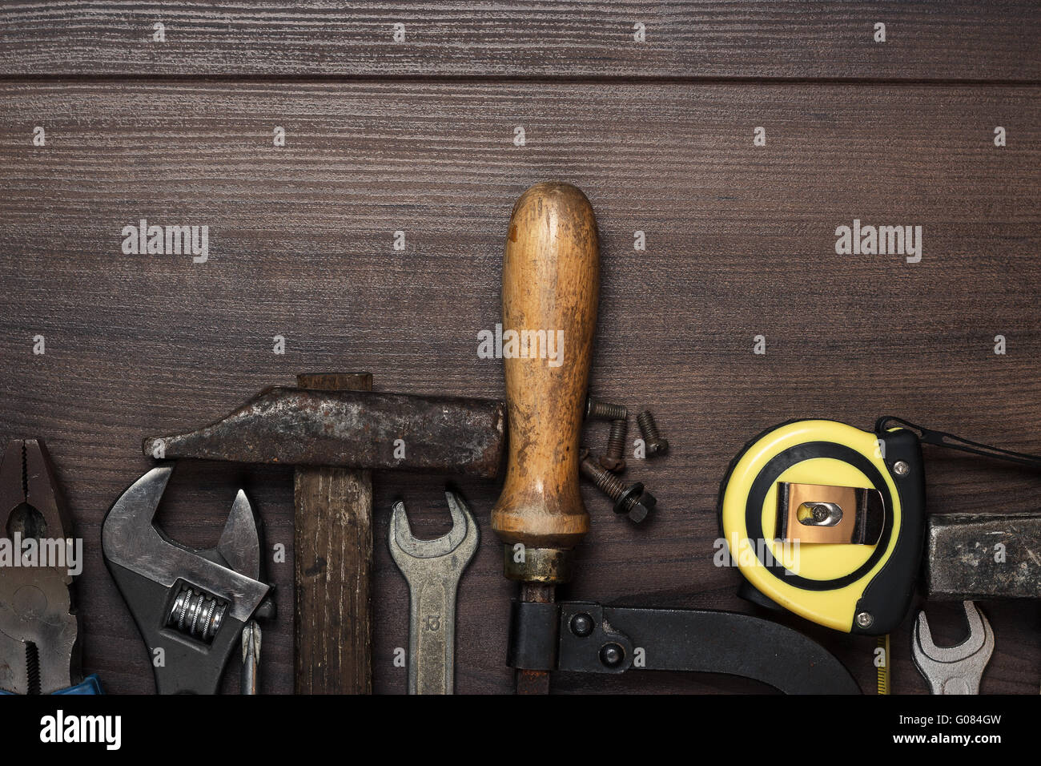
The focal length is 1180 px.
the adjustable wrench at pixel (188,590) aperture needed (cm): 4.5
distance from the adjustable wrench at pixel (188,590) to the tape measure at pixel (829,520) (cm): 20.1
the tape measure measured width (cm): 6.5
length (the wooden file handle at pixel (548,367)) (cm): 12.0
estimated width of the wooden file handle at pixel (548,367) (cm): 2.6
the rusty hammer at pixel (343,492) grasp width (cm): 10.8
